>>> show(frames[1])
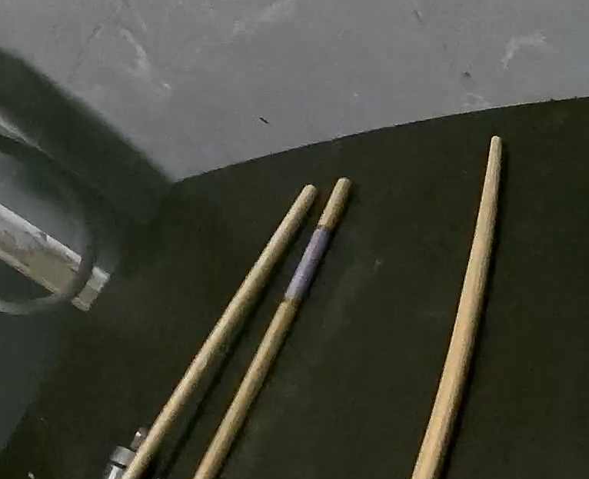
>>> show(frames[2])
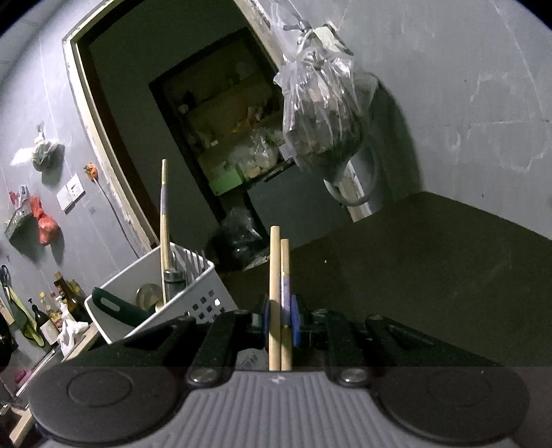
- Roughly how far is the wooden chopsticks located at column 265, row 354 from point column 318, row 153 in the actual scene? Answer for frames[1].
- Taking depth into account, the wooden chopsticks located at column 265, row 354 and point column 318, row 153 are 14.2 cm apart.
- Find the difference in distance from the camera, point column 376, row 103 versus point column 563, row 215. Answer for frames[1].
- The range offset of point column 376, row 103 beyond point column 563, row 215 is 11.1 cm.
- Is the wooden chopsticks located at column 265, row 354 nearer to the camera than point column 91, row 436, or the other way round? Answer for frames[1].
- Comparing point column 91, row 436 and the wooden chopsticks located at column 265, row 354, the smaller distance from the camera belongs to the wooden chopsticks located at column 265, row 354.
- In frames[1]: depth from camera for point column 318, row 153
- Point column 318, row 153 sits 33.1 cm from the camera.
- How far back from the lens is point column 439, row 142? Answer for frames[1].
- Measured from the camera, point column 439, row 142 is 24.3 cm away.
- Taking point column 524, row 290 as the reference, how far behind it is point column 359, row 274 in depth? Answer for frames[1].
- Compared with point column 524, row 290, point column 359, row 274 is farther from the lens by 6.7 cm.
